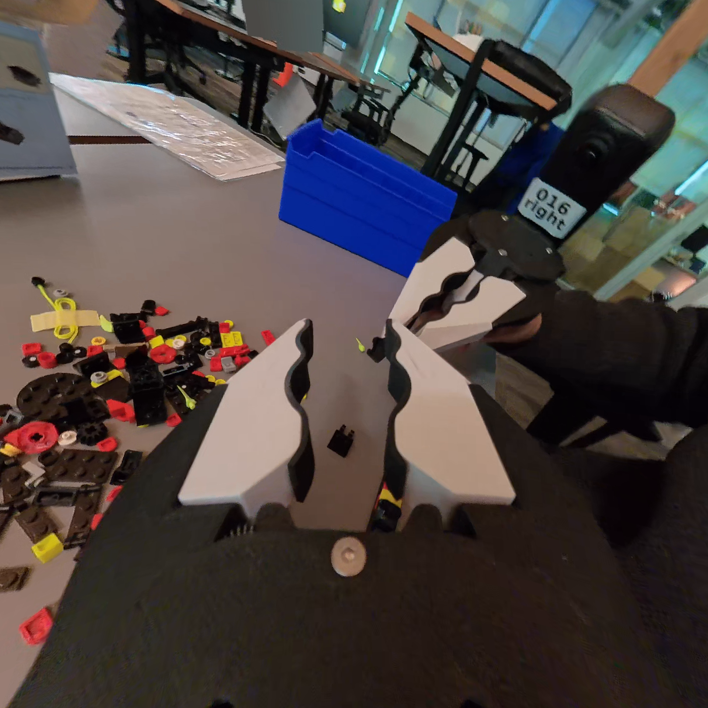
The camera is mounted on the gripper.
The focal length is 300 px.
depth excess of point (707, 76) over point (434, 195): 3147 millimetres
depth excess of point (543, 73) over point (329, 496): 985 millimetres
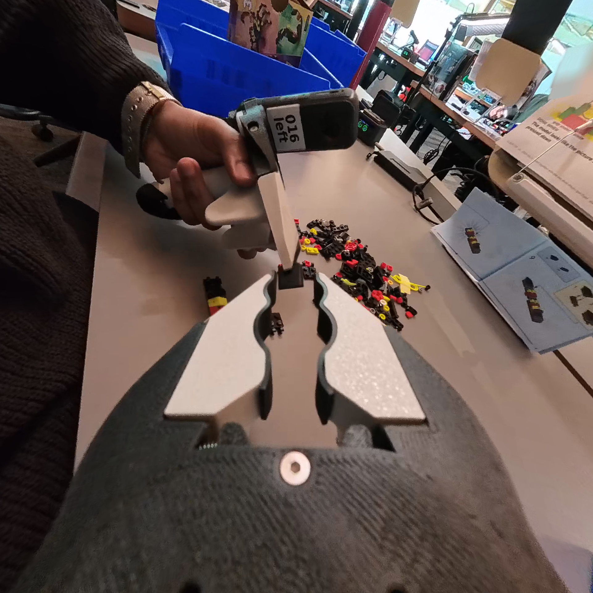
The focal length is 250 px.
depth excess of point (172, 89) over point (162, 297): 173 millimetres
depth excess of point (455, 120) over point (204, 381): 1677 millimetres
